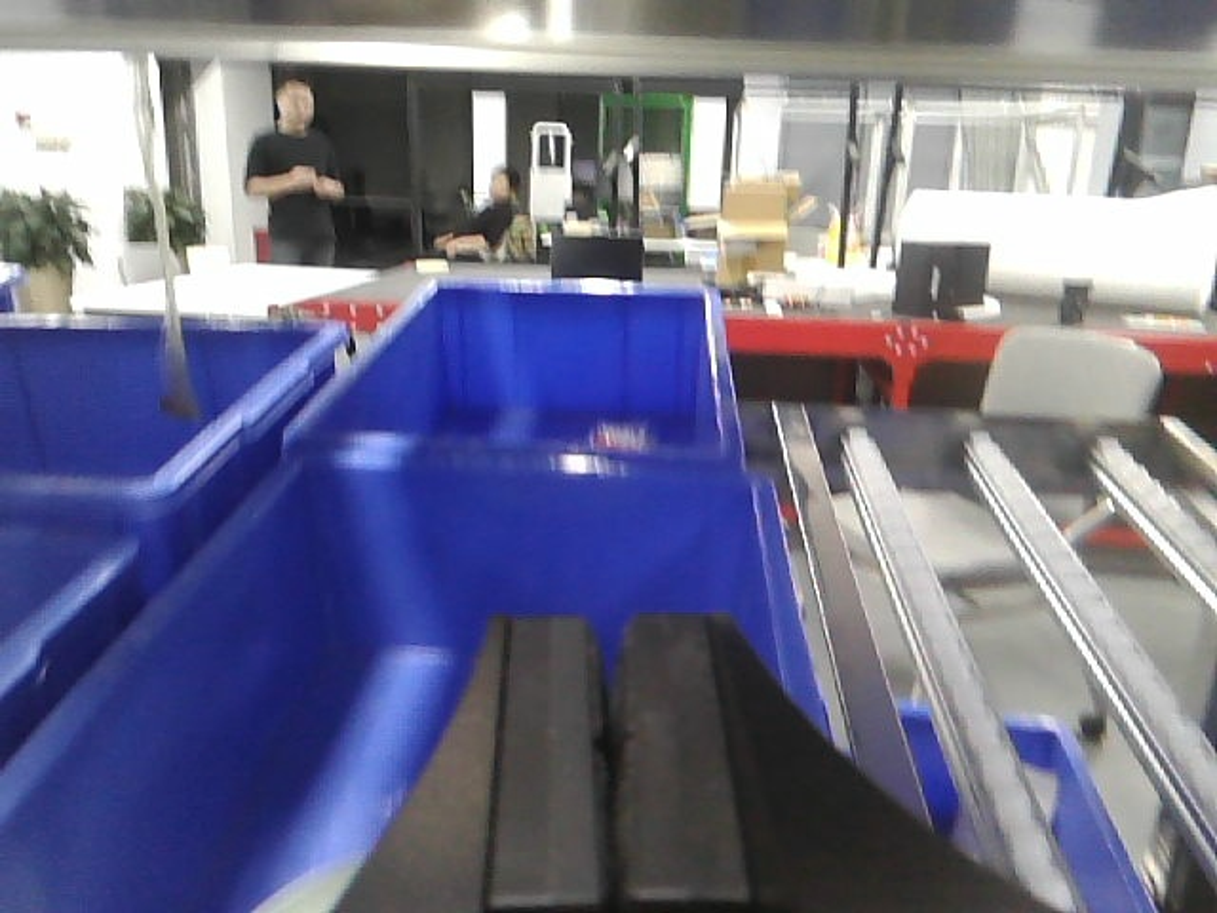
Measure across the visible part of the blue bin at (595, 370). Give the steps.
Actual size ≈ 33.6 cm
Edge pixels: (359, 360), (730, 376)
Size in the image = √((730 - 359)² + (376 - 360)²) = 371 px
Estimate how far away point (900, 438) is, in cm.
114.4
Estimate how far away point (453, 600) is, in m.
0.703
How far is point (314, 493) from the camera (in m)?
0.676
